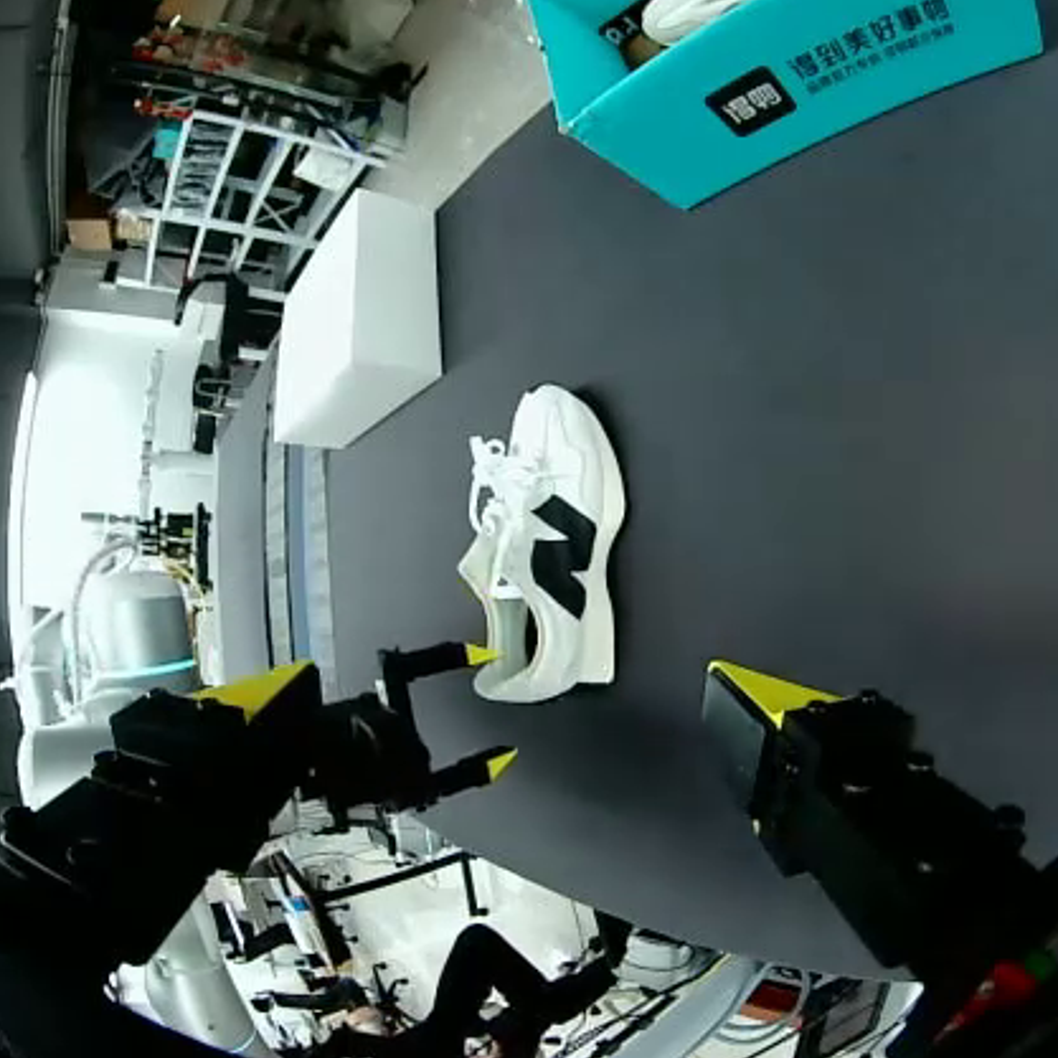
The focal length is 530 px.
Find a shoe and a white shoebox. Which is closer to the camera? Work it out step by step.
Shoe: at (546, 526), depth ≈ 44.9 cm
White shoebox: at (361, 348), depth ≈ 64.9 cm
Comparison: 44.9 < 64.9
Answer: shoe
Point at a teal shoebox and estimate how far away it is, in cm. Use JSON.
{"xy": [716, 133], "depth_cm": 32.6}
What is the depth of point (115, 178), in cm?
255.0
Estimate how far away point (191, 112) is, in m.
2.22
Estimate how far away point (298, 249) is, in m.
4.10
